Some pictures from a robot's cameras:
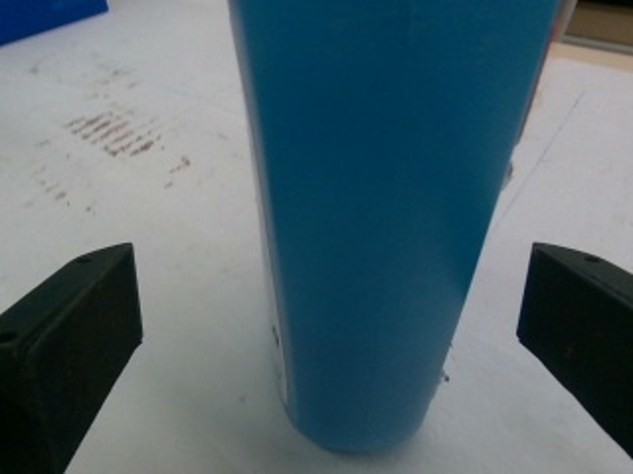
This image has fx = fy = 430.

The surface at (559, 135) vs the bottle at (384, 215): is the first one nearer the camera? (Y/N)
N
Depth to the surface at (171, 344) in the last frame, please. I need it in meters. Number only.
0.155
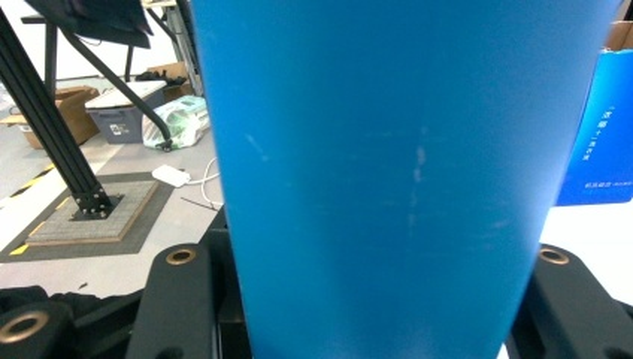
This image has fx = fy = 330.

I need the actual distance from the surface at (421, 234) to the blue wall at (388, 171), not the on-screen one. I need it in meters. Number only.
0.012
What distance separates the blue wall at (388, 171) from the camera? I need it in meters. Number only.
0.042
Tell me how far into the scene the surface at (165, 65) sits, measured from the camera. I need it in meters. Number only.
3.309
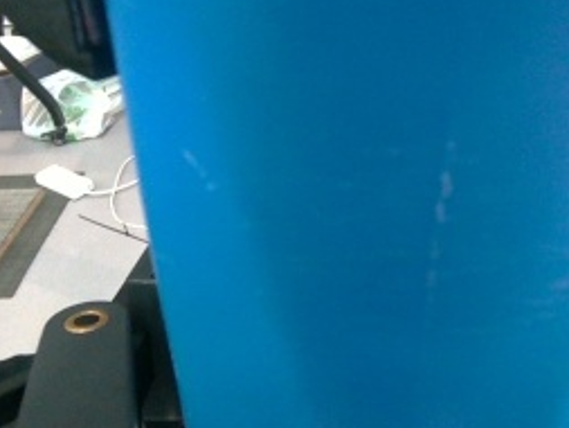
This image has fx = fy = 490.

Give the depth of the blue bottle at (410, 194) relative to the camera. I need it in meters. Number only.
0.042
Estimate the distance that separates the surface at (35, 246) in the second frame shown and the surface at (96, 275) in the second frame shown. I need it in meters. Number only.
0.438
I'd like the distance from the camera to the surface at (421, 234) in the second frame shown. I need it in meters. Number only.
0.048
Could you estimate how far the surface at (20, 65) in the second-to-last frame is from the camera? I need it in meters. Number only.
1.215
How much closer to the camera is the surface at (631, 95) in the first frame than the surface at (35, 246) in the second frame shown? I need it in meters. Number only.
1.146
